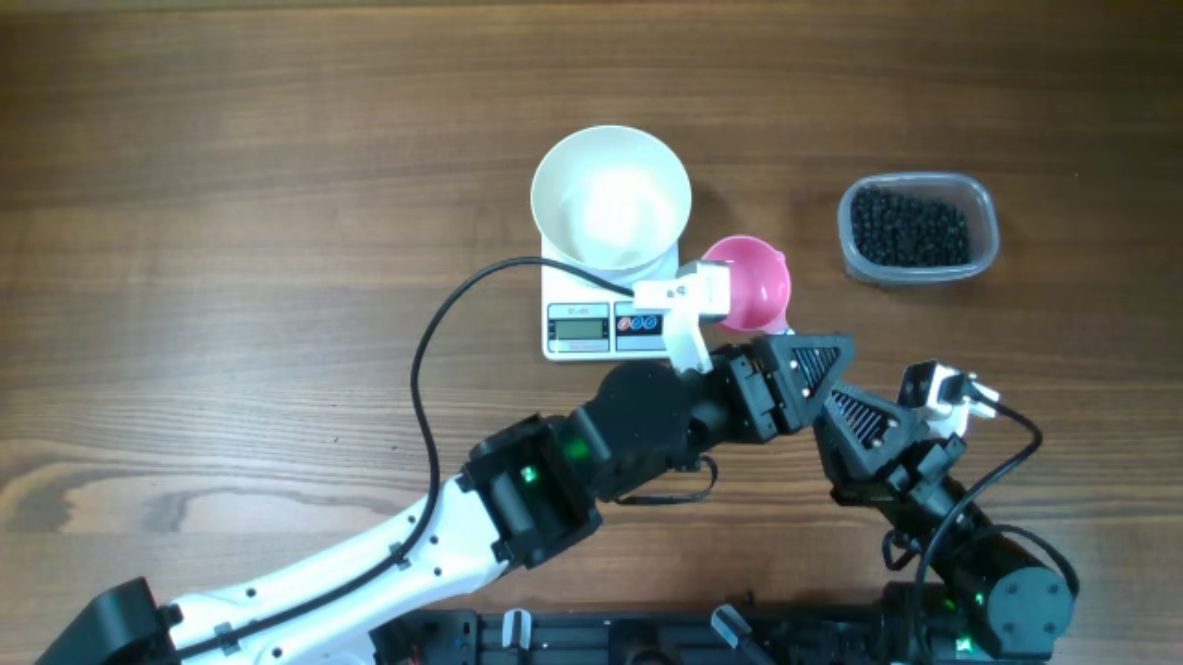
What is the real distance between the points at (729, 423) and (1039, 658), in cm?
25.2
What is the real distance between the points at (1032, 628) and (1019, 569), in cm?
4.1
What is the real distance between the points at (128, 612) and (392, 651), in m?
0.305
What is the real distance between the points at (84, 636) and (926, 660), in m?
0.558
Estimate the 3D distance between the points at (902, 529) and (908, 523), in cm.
1.0
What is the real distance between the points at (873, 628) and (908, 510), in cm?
16.0
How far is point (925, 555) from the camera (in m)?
0.641
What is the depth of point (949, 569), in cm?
62.7
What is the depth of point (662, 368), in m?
0.494
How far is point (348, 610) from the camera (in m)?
0.453
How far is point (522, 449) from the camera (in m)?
0.539
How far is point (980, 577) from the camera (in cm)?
56.6
